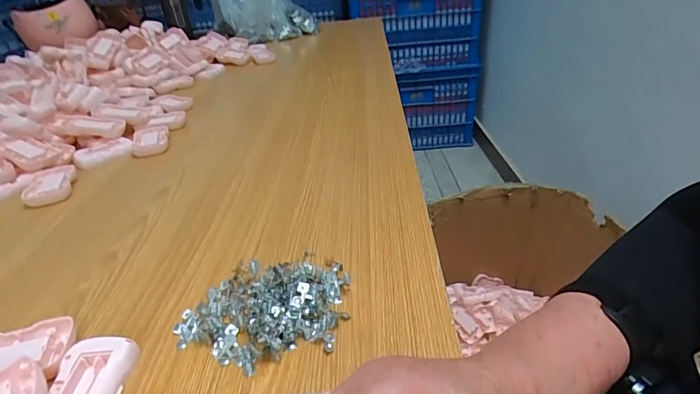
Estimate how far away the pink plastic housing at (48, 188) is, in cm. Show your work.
Edge pixels: (20, 194), (75, 179)
Physical size ~ 8.0 cm
Size in the image = sqrt((75 - 20)**2 + (194 - 179)**2) = 57 px
Focal length ~ 430 px
Depth = focal length * physical size / size in the image = 430 * 8.0 / 57 = 60.4 cm
